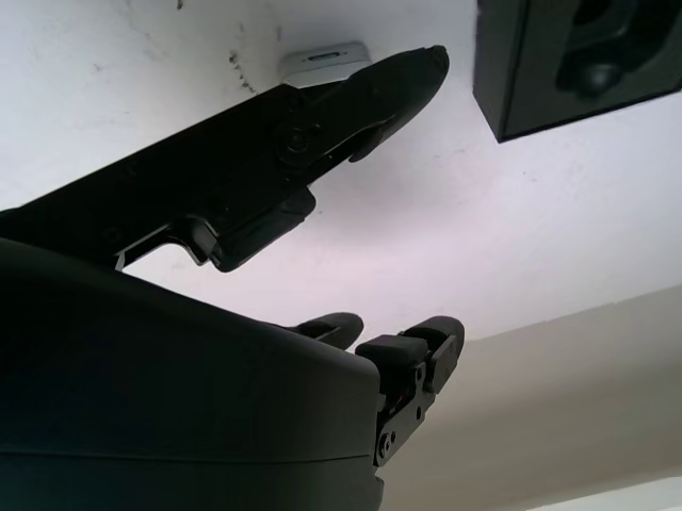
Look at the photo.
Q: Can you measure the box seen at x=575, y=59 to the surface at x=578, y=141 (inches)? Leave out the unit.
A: 5.1
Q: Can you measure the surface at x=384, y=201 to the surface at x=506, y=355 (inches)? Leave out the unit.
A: 33.1
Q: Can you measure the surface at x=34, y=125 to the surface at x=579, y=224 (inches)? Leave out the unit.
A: 16.8
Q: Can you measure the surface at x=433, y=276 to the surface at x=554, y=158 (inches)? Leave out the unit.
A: 7.1
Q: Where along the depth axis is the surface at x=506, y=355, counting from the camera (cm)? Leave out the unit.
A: 100.8
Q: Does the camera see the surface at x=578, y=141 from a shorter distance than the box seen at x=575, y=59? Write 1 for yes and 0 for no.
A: 0
